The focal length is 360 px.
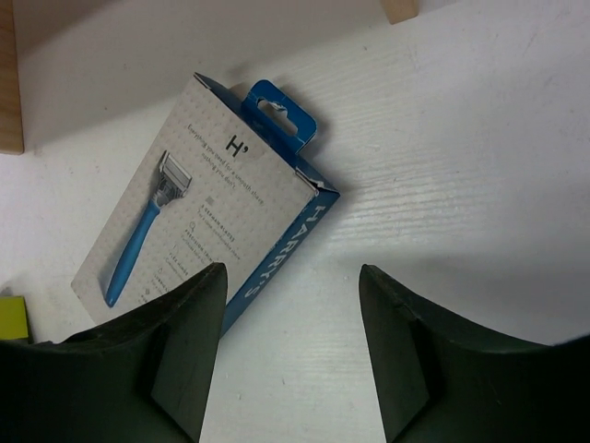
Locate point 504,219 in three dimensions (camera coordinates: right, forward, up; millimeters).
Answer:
(103, 176, 1)

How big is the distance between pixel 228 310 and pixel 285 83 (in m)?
0.146

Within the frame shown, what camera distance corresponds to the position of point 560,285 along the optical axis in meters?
0.166

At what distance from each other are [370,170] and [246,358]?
14.9cm

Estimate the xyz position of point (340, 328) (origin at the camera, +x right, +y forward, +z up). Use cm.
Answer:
(2.8, 21.5, -6.4)

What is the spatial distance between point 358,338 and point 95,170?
26.1 cm

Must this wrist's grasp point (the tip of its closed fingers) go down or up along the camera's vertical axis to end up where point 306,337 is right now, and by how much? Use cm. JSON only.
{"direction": "down", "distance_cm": 5.4}

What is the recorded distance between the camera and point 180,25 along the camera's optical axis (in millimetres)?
269

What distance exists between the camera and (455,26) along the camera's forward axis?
0.605ft

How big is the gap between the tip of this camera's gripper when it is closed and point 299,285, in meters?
0.082

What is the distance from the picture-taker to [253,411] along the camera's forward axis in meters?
0.245

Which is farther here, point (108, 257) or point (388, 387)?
point (108, 257)

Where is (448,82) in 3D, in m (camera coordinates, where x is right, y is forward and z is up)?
(0.080, 0.186, 0.071)

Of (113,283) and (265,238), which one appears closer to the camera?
(265,238)

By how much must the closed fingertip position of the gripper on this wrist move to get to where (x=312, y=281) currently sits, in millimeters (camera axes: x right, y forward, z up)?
(15, 74, -19)

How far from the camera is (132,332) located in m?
0.077

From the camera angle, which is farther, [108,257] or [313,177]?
[108,257]

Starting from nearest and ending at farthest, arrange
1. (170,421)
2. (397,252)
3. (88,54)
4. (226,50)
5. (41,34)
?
(170,421) < (397,252) < (226,50) < (88,54) < (41,34)

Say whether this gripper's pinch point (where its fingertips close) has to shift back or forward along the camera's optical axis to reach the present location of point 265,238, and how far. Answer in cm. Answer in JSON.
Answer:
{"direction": "forward", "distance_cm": 4.9}

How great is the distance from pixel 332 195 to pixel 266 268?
5.6 cm

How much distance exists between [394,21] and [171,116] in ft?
0.465

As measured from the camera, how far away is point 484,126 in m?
0.179

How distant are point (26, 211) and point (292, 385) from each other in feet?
1.070

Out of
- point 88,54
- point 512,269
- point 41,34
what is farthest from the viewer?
point 41,34

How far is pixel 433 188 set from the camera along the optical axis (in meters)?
0.191

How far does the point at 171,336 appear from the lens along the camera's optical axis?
0.087 meters

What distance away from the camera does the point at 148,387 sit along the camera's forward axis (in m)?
0.074
